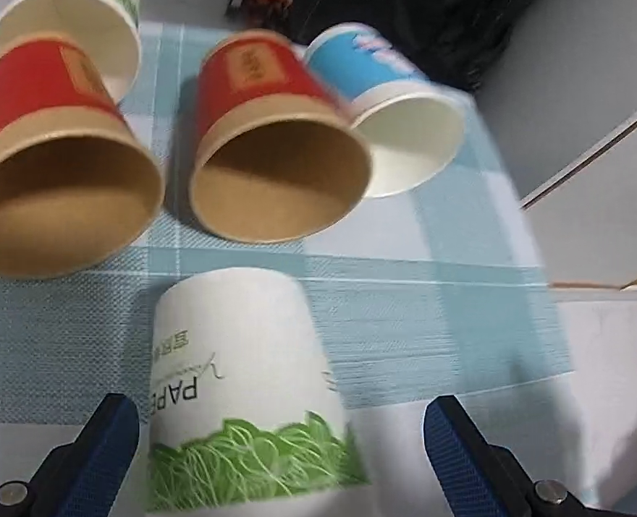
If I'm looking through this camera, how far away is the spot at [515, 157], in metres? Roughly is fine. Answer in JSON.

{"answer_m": 0.38}

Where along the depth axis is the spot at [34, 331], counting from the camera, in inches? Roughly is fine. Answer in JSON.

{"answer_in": 5}

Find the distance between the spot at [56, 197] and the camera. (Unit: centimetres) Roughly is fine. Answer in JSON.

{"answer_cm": 14}

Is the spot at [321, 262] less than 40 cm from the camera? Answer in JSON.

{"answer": true}

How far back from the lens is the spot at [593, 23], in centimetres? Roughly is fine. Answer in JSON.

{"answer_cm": 28}

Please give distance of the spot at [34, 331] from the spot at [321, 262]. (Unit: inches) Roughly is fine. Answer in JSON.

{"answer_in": 4}

